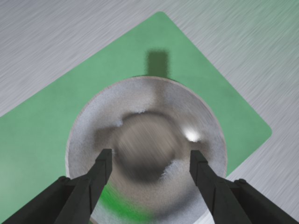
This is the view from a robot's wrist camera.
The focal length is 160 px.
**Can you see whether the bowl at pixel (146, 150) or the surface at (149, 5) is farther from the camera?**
I'd go with the surface at (149, 5).

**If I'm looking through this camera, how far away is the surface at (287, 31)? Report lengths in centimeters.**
Its depth is about 25.2 centimeters.

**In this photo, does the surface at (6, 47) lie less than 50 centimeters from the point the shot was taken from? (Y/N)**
Y.

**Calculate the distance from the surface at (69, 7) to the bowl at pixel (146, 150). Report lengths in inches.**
~9.9 inches

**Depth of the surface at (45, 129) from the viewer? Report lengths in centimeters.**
About 21.3 centimeters from the camera.

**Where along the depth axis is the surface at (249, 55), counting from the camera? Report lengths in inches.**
About 9.5 inches from the camera.

